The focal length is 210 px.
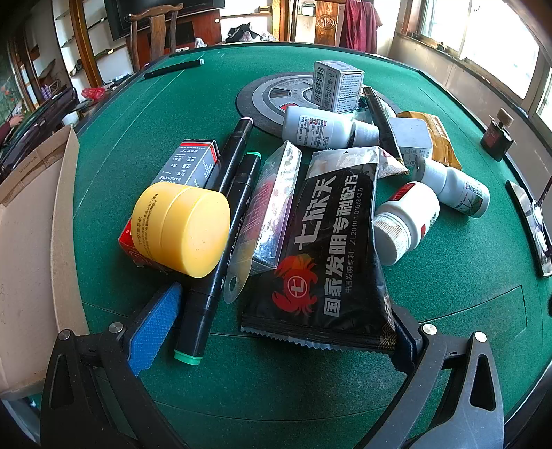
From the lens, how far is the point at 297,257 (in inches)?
3.98

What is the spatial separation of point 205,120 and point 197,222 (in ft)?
0.561

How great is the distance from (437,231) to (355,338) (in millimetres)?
121

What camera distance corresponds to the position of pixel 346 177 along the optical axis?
111 millimetres

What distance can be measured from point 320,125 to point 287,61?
0.306 metres

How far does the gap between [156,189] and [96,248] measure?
3.80 inches

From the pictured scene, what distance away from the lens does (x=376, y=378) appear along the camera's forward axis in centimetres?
8.4

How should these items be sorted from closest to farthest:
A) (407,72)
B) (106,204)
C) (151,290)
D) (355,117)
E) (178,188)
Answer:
(178,188) → (151,290) → (106,204) → (355,117) → (407,72)

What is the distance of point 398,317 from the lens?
74 millimetres

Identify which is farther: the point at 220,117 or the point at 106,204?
the point at 220,117

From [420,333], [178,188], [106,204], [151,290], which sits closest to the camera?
[420,333]

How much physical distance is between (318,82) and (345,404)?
25.2 cm

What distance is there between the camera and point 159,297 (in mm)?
85

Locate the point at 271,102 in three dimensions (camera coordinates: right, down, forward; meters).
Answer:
(-0.005, -0.143, 0.224)

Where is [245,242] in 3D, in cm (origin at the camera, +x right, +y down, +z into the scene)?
(-1.6, 0.9, 11.0)

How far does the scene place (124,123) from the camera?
220 millimetres

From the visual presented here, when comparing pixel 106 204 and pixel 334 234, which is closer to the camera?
pixel 334 234

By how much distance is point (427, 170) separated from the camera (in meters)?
0.137

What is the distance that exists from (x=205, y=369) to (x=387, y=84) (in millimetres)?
475

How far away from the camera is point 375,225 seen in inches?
4.14

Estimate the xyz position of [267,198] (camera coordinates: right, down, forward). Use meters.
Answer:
(-0.005, -0.014, 0.120)

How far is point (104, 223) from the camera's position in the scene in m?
0.134
